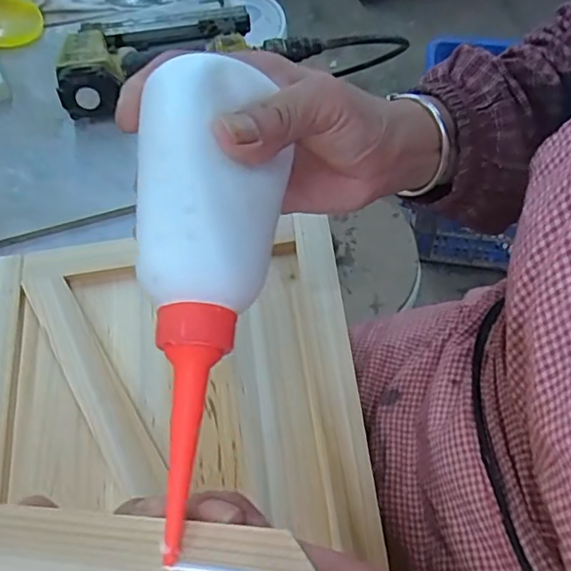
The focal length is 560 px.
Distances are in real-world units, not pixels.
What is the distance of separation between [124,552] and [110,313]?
240mm

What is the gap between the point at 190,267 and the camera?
19.9 centimetres

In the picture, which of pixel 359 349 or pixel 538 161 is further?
pixel 359 349

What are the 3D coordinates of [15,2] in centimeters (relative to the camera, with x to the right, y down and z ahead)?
(-29.8, -31.3, 61.3)

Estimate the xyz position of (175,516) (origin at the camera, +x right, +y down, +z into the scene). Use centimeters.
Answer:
(-3.6, 7.6, 18.7)

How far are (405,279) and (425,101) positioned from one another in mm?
610

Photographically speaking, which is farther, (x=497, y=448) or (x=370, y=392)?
(x=370, y=392)

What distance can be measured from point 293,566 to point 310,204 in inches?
6.53

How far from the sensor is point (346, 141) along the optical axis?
240 mm

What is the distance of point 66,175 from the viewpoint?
0.493m

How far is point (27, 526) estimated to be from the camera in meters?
0.197

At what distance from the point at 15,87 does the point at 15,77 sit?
0.056ft

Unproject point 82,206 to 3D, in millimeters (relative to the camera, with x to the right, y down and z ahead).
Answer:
(-169, -67, 467)

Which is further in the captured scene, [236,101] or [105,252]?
[105,252]

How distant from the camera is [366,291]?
86.6cm

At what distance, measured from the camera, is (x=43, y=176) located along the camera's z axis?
19.35 inches

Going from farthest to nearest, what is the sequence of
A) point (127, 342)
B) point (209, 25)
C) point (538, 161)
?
point (209, 25)
point (127, 342)
point (538, 161)

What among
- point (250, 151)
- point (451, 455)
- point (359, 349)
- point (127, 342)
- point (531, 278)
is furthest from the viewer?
point (359, 349)

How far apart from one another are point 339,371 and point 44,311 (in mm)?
212

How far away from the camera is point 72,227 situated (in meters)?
0.454

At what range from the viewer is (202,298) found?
0.660ft

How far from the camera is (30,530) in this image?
19.6 centimetres

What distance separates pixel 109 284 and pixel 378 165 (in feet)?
0.788
